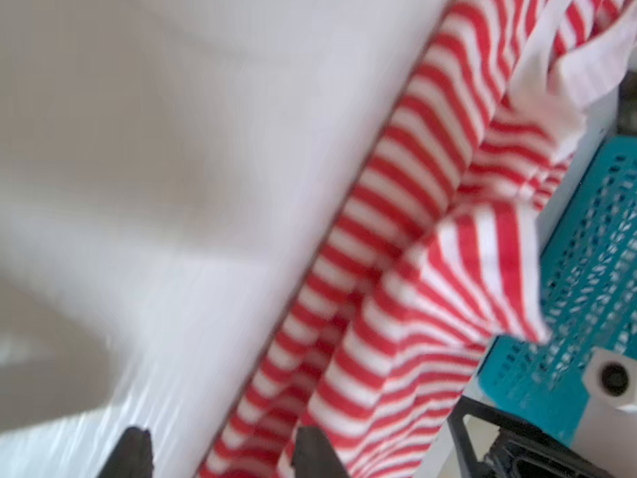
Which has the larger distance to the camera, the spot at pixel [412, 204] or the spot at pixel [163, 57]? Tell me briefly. The spot at pixel [412, 204] lies farther out.
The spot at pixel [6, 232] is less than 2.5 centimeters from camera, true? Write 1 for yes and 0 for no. 0
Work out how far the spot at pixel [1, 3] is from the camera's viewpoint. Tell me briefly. Maybe 4.8 centimeters.
